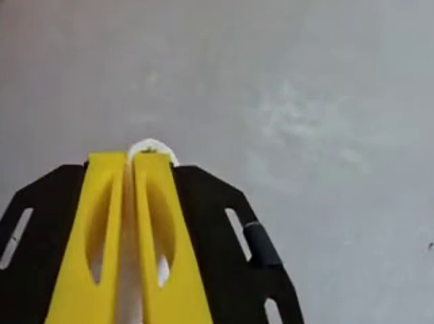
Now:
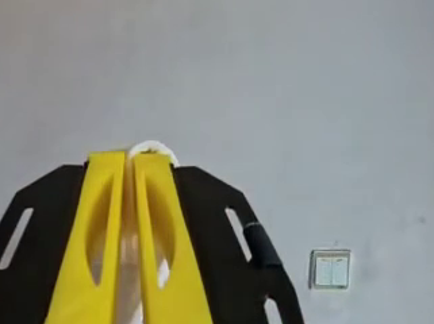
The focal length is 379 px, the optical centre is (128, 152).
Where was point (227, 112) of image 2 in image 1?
[433, 45]
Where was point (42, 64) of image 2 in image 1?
out of view
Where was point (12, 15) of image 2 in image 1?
out of view
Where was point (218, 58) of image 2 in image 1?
out of view
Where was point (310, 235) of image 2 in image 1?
out of view
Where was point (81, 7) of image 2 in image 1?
out of view
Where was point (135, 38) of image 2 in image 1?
out of view
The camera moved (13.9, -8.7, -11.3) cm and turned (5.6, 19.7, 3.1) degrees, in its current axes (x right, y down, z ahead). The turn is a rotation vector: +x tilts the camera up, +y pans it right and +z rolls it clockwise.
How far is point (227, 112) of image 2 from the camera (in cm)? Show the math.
Match in image 1: (433, 45)
Lens distortion: too large to triangulate
Estimated depth ≈ 101.1 cm
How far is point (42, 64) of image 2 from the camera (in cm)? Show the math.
Match in image 1: out of view, so can't triangulate
Estimated depth ≈ 119.6 cm
